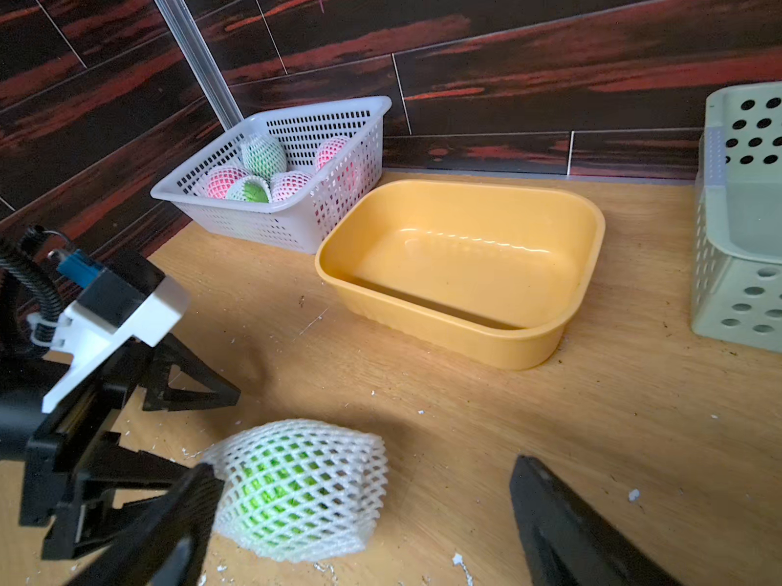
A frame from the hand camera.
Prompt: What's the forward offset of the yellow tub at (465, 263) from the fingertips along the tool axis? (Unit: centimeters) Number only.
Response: 26.8

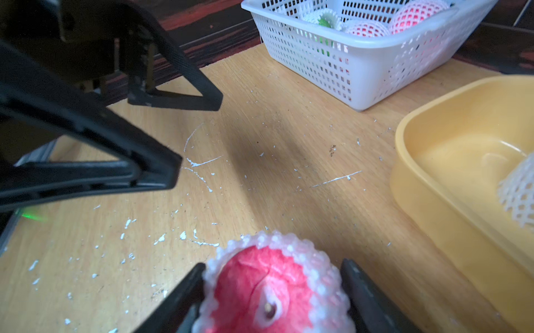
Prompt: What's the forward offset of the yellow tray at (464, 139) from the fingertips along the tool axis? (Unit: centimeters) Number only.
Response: 13.1

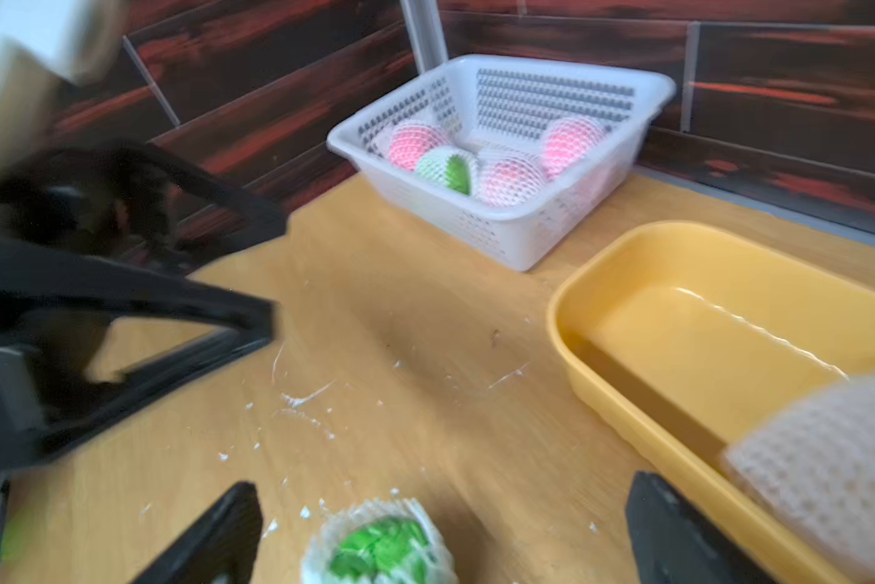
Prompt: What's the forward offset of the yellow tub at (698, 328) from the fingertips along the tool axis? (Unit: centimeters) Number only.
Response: 21.3

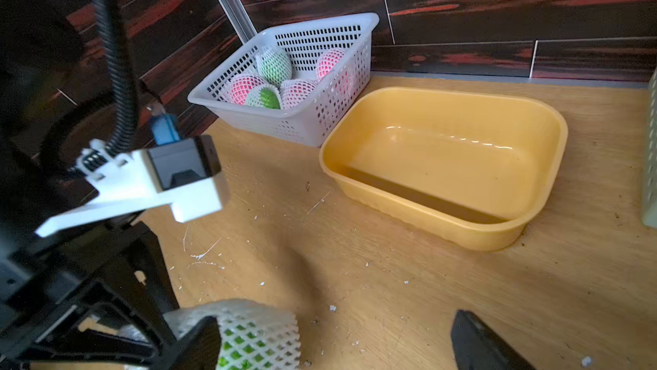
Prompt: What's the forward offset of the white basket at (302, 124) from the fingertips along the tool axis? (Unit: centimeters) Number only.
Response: 31.9

